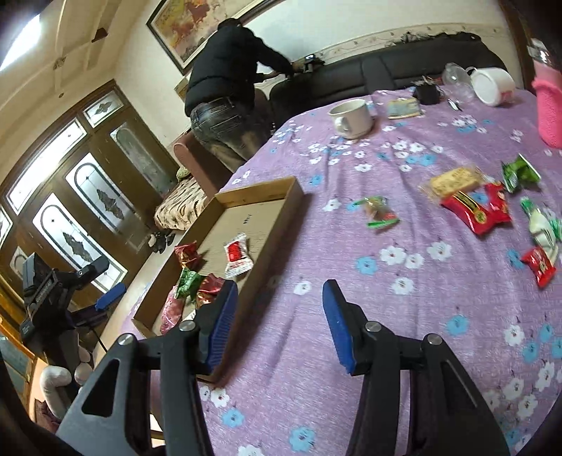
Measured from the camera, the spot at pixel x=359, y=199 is 10.4 inches away.
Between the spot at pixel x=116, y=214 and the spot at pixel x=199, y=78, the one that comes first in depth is the spot at pixel x=199, y=78.
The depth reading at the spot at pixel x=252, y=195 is 15.0 inches.
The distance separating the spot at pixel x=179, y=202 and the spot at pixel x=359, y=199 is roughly 84.2 inches.
